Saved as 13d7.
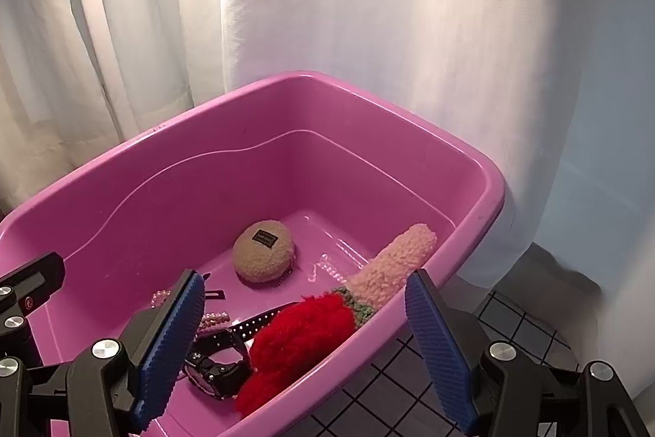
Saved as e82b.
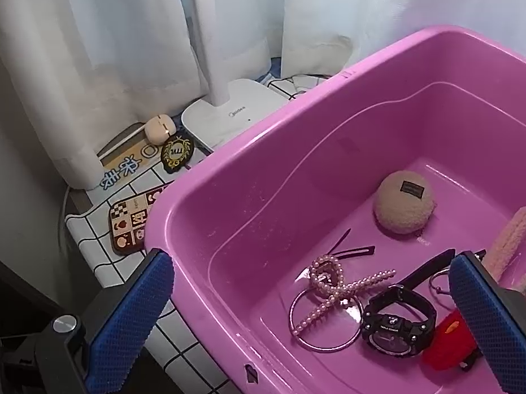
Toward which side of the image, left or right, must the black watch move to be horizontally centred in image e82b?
left
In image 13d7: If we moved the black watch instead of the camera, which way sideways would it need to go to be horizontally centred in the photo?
right
